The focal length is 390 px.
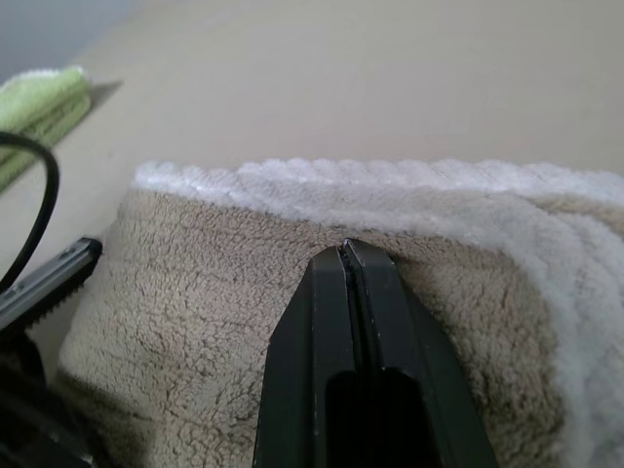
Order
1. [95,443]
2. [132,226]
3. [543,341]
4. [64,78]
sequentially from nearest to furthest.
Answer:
[543,341] < [95,443] < [132,226] < [64,78]

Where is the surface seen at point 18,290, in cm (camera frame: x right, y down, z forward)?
(-10.3, 2.0, 13.4)

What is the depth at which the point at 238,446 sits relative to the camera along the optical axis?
0.077 meters

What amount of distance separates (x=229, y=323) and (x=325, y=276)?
3.4 cm

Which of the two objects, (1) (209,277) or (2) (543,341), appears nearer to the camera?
(2) (543,341)

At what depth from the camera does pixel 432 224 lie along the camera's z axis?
89 millimetres

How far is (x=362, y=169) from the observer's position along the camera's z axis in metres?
0.108

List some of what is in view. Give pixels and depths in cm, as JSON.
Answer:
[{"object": "white edging", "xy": [390, 190], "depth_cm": 9.8}]

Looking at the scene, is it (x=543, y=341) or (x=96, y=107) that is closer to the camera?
(x=543, y=341)

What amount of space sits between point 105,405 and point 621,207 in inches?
4.88

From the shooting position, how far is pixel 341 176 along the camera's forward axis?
107 millimetres

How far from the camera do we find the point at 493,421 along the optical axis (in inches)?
2.55

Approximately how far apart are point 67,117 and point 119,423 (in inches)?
14.08

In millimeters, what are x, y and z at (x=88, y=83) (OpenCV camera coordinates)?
(-215, -148, 373)

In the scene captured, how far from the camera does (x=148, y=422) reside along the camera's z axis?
0.291 feet

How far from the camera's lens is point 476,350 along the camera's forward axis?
0.232 feet

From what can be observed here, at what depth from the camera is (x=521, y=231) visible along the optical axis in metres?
0.077
